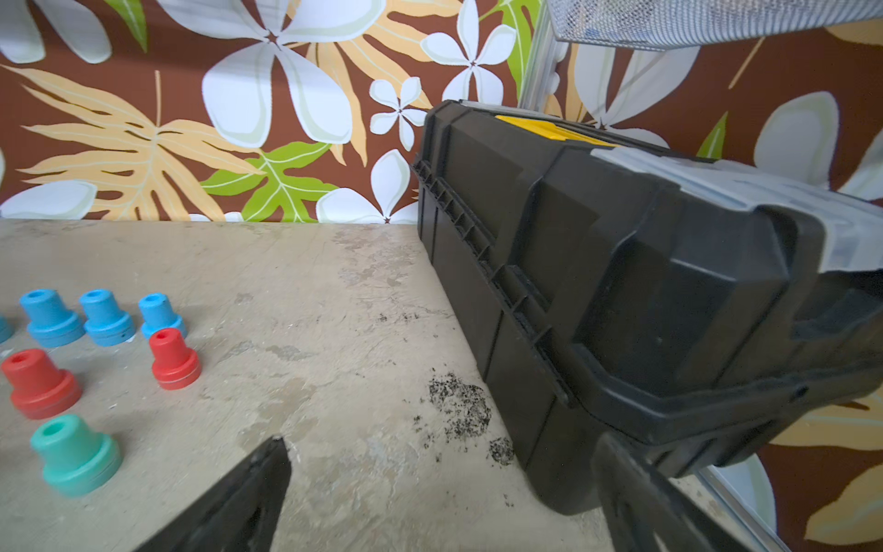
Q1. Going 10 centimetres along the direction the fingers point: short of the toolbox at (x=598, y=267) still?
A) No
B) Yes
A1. A

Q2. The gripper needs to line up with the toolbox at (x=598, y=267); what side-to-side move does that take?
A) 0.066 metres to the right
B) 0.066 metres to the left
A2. A

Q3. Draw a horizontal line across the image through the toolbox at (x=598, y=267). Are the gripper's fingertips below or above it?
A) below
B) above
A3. A

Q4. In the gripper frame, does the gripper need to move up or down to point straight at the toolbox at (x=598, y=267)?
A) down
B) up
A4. B

